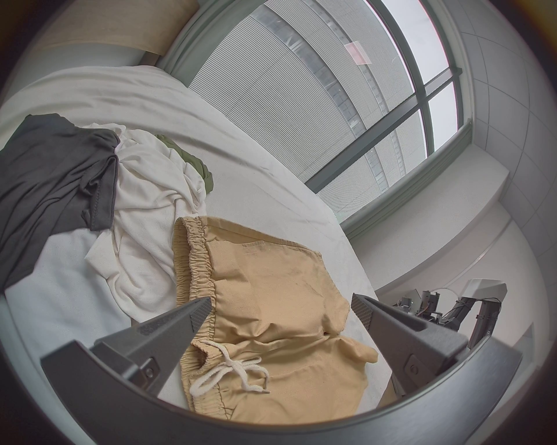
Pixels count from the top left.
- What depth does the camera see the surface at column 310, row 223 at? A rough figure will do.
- 68 centimetres
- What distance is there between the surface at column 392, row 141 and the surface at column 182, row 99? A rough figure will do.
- 176 centimetres
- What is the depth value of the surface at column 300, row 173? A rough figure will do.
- 141 centimetres
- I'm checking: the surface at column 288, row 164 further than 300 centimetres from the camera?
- Nope
